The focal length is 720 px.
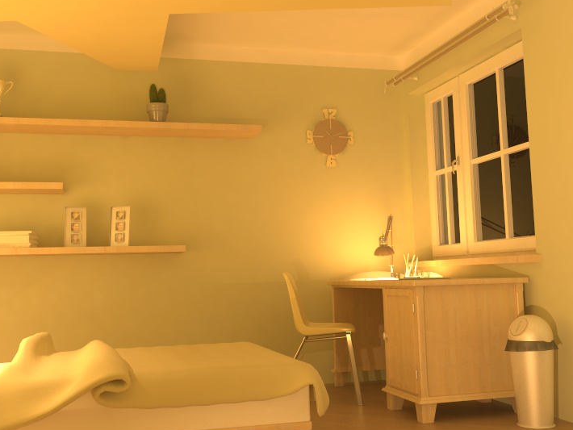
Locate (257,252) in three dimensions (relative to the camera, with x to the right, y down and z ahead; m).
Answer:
(-0.20, 0.26, 5.02)

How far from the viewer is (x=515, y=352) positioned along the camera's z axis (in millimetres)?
3539

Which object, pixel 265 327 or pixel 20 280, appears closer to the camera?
pixel 20 280

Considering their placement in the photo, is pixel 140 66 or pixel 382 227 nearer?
pixel 140 66

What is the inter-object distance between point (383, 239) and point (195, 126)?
1.45 meters

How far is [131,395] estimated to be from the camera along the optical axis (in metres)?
2.54

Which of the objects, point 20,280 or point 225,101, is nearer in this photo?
point 20,280

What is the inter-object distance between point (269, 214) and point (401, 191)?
40.9 inches

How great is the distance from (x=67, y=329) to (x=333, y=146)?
7.31 ft

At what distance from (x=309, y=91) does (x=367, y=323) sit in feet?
5.65

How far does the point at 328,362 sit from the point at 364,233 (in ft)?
3.16

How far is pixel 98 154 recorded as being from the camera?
4.79 meters

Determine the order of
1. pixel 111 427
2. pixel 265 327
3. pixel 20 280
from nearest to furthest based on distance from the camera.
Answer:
pixel 111 427 < pixel 20 280 < pixel 265 327

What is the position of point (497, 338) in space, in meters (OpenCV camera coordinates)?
(1.13, 0.66, 3.84)

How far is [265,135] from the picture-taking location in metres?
5.11

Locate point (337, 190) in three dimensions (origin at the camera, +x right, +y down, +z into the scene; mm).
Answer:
(374, -177, 5222)

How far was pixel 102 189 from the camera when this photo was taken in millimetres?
4776

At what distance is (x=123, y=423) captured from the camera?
102 inches

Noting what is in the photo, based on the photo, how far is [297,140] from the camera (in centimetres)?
517

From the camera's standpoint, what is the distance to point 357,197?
5.26 m

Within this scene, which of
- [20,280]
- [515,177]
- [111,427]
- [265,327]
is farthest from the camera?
[265,327]

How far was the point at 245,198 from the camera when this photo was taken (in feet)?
16.5

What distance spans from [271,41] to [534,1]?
6.08ft
